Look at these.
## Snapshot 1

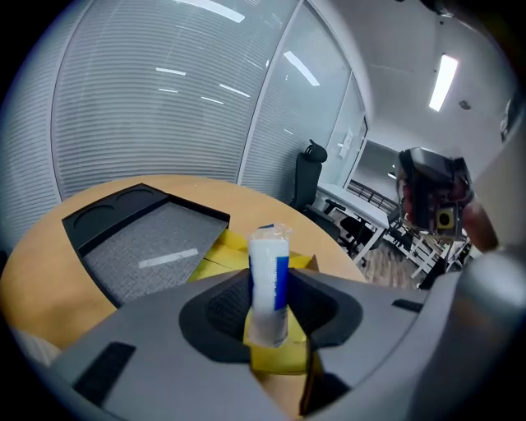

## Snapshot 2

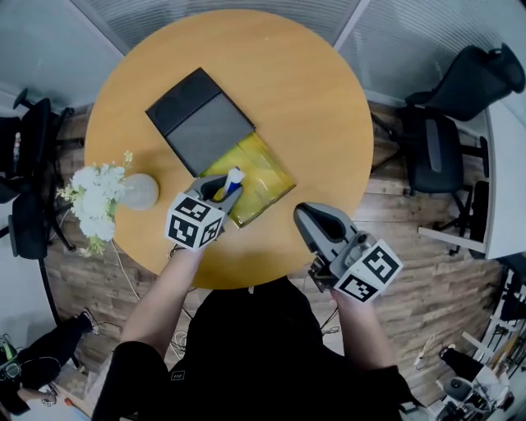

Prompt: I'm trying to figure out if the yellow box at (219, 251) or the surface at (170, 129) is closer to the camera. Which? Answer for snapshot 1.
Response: The yellow box at (219, 251) is closer to the camera.

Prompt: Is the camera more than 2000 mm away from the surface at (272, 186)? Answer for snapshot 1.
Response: no

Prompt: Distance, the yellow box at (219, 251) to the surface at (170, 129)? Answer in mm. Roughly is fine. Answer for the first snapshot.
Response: Around 622 mm.

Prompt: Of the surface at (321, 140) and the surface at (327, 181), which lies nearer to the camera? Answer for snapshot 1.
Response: The surface at (321, 140) is in front.

